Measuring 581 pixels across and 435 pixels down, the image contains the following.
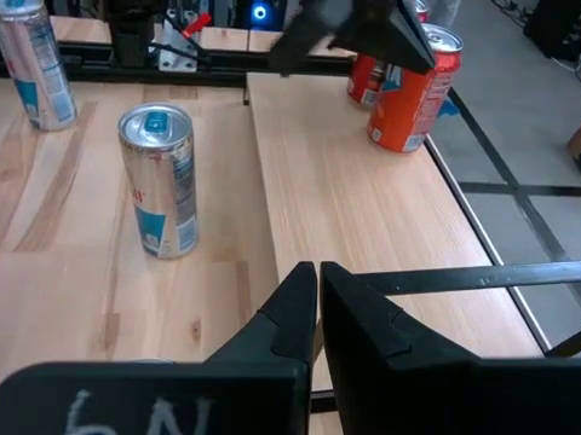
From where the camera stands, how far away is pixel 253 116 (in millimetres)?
452

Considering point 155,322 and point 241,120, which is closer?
point 155,322

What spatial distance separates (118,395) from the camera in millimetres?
35

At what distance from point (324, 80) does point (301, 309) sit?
19.46 inches

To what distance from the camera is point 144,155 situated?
0.268 metres

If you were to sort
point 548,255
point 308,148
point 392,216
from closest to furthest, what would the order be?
1. point 392,216
2. point 308,148
3. point 548,255

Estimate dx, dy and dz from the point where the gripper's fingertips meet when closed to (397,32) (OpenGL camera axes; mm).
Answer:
(65, 147, -162)

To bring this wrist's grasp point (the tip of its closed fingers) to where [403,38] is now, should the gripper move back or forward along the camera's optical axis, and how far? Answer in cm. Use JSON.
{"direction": "forward", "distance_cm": 16.6}

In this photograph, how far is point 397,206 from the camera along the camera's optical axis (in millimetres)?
387

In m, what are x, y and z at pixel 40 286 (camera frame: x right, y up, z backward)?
(-0.211, -0.059, -0.327)

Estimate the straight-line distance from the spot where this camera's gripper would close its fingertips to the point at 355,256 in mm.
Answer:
235

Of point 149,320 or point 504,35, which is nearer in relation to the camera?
point 149,320

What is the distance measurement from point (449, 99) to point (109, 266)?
93.28 inches

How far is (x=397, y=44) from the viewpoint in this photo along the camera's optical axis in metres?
0.280

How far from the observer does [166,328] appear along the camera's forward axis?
1.052 ft

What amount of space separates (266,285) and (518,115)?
8.076 ft

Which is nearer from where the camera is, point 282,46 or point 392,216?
point 282,46

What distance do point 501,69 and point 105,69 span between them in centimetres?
285.9

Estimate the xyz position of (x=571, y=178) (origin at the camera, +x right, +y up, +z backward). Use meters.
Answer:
(1.407, 0.197, -1.955)

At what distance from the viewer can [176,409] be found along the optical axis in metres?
0.036

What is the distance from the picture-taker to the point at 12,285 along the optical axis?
0.324 meters

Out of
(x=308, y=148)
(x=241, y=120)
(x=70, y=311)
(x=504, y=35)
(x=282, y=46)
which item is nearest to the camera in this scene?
(x=282, y=46)

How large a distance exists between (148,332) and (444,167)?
0.380m

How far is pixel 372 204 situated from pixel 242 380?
0.359 m

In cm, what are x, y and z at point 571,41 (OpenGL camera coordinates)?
(200.5, 125.4, -277.1)

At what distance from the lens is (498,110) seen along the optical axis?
2.300 meters

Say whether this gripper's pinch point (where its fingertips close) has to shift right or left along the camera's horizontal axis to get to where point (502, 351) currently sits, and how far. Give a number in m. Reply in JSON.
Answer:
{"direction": "right", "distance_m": 0.152}
